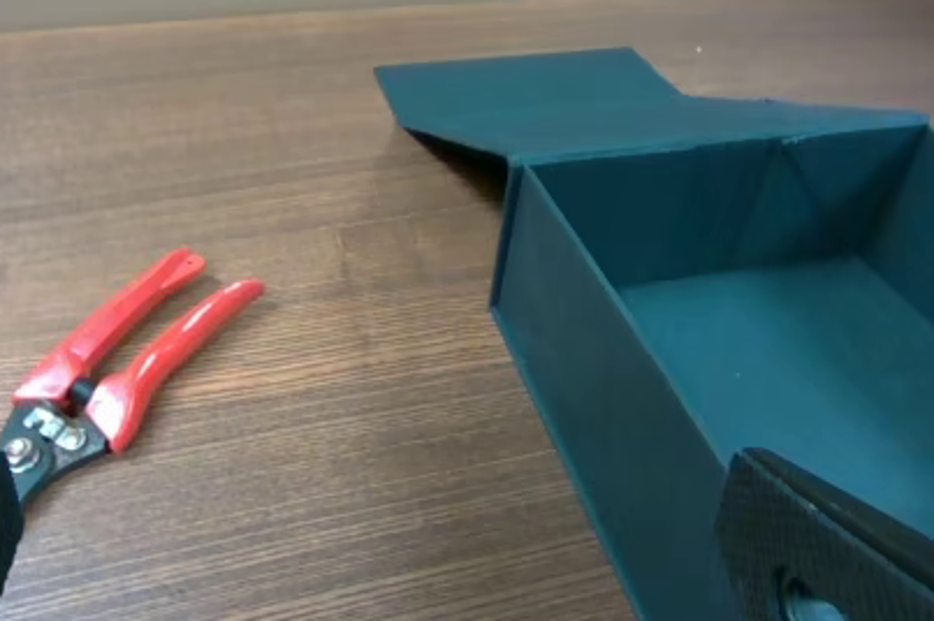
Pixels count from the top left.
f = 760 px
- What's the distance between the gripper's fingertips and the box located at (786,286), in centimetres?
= 33.0
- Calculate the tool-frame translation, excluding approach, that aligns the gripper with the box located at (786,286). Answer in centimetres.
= right by 19.8 and down by 11.5
